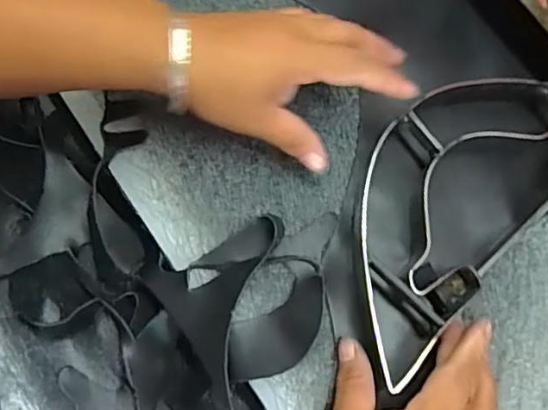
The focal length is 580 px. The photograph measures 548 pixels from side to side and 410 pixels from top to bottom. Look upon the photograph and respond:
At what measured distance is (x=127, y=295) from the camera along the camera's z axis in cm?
40.1

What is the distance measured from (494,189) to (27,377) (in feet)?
1.140

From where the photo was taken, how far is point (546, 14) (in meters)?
0.391

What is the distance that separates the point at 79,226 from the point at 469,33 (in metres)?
0.337

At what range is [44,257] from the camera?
15.87 inches

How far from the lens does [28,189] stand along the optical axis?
0.418 metres

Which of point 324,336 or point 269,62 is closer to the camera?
point 269,62

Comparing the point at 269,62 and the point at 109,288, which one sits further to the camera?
the point at 109,288

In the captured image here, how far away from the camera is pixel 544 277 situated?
15.77 inches

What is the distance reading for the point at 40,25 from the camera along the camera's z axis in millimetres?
302

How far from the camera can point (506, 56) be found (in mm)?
466

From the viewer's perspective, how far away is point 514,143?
1.383 feet

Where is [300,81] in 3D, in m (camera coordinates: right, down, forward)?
(0.016, -0.074, 0.349)

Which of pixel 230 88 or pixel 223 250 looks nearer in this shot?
pixel 230 88

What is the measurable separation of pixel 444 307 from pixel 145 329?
0.656ft

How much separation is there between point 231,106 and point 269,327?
0.476ft

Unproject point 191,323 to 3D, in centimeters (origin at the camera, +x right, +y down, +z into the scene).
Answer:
(-5.5, 7.8, 37.6)

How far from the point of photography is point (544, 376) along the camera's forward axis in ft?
1.258

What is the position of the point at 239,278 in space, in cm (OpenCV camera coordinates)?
(-2.3, 4.9, 38.0)

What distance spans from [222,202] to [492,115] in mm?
211

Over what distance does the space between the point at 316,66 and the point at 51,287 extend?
0.238 metres
